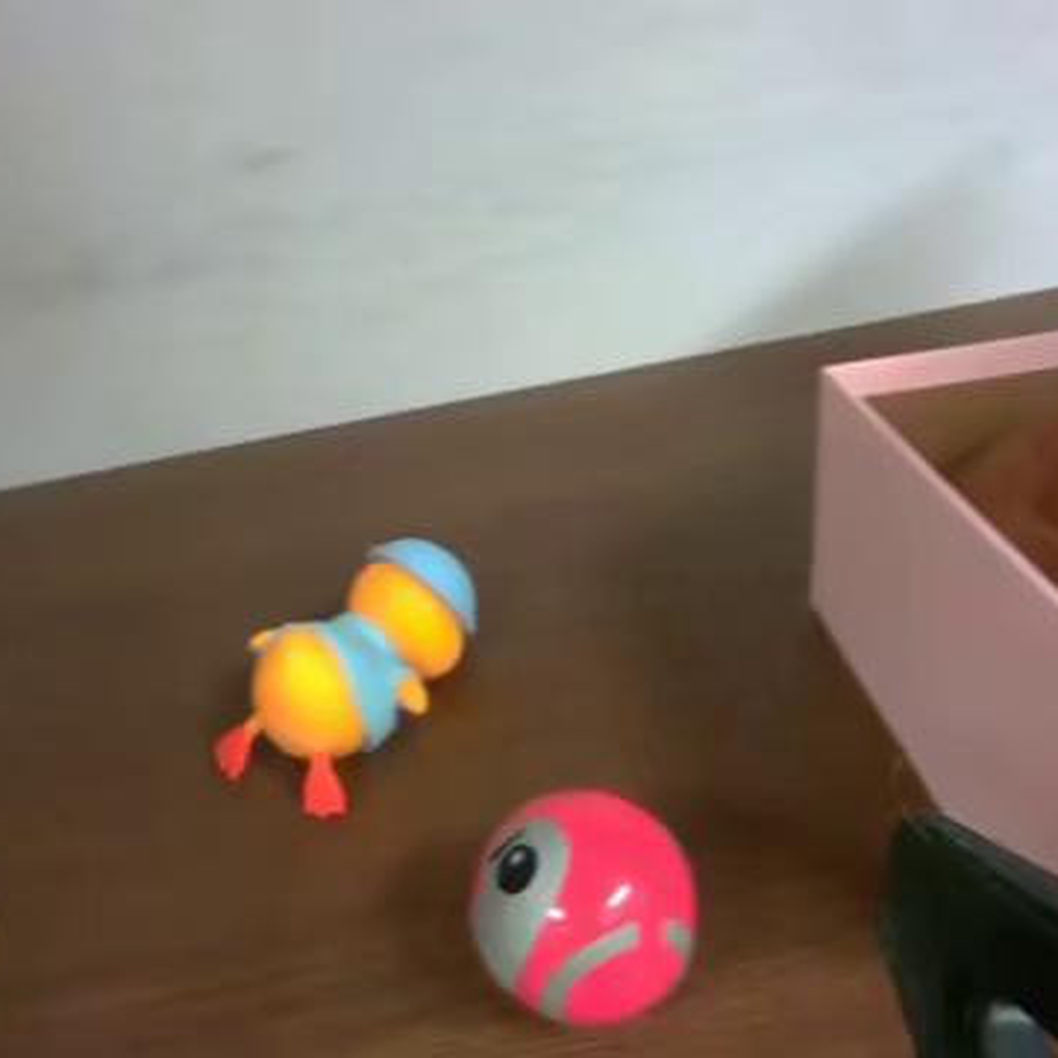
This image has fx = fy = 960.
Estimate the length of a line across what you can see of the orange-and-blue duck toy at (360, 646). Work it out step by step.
Real size ≈ 10.4 cm
Opposite edges: (279, 748), (441, 546)
Size in the image = √((441 - 279)² + (748 - 546)²) = 259 px
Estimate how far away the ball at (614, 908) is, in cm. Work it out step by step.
Real size ≈ 5.5 cm
Opposite edges: (471, 908), (695, 908)
Size in the image = 695 - 471 = 224 px
Depth = focal length × real size / size in the image = 960 × 5.5 / 224 = 23.6 cm
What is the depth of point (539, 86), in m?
0.543
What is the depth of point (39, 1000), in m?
0.287
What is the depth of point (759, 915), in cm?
27.0
